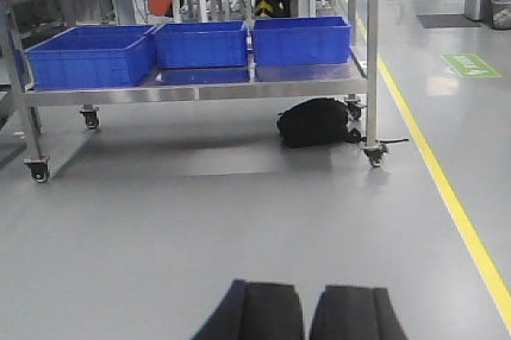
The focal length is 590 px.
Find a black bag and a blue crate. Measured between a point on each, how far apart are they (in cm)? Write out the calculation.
Black bag: at (318, 121), depth ≈ 268.2 cm
Blue crate: at (87, 56), depth ≈ 231.5 cm
Gap in the image plane ≈ 94.5 cm
Depth gap = 268.2 − 231.5 = 36.7 cm
Straight-line distance = √(gap in the image plane² + depth gap²) = √(94.5² + 36.7²) = 101.4 cm
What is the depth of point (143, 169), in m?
2.533
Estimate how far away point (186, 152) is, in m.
2.699
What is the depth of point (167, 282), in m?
1.733
